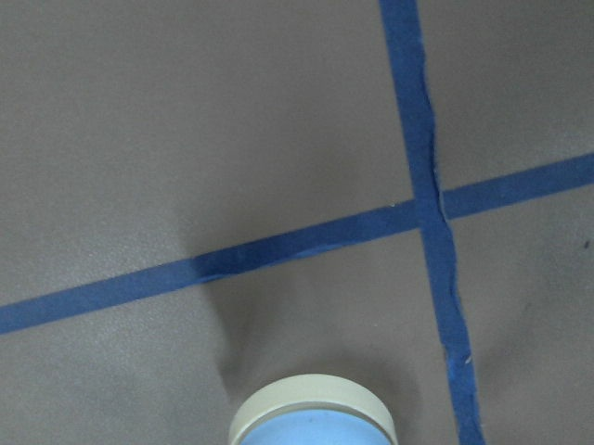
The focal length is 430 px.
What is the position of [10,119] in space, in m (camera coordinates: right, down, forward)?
(-0.090, -0.033, 0.135)

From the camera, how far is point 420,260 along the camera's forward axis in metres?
0.15

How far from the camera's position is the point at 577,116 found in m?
0.14

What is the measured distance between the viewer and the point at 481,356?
16.7cm

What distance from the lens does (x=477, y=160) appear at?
144mm

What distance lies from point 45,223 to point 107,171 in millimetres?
31

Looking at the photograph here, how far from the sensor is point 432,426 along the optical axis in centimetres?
17.7

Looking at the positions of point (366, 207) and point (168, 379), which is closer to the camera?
point (366, 207)

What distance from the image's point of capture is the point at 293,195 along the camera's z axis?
0.15 m

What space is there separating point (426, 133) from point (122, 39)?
0.323ft

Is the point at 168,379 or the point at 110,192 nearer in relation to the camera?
the point at 110,192

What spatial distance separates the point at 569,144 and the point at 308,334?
0.11 m

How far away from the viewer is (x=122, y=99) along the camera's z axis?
134 millimetres

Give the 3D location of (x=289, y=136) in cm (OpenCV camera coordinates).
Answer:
(-0.3, -2.8, 13.9)

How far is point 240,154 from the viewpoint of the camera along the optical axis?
0.461 feet

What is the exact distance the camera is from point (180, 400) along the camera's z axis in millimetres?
172

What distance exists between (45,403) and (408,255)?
0.15 m

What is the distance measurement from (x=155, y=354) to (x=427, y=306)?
0.10 m

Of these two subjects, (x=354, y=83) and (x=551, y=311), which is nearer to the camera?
(x=354, y=83)

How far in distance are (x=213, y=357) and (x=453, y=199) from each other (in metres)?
0.11

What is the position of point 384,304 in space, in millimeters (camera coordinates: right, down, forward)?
(32, 29, 158)
